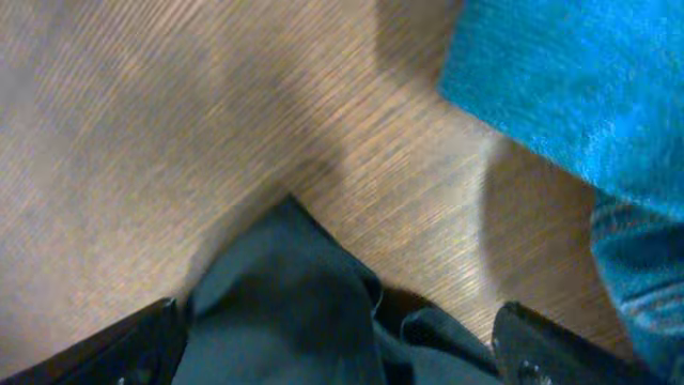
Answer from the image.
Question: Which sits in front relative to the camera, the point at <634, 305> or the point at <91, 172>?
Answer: The point at <634, 305>

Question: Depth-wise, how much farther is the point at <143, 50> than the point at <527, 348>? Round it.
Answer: 0.08 metres

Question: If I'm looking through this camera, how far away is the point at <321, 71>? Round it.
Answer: 0.15 metres

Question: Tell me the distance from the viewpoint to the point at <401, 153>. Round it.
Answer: 0.15 metres

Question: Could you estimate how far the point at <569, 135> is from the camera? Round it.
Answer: 0.10 metres

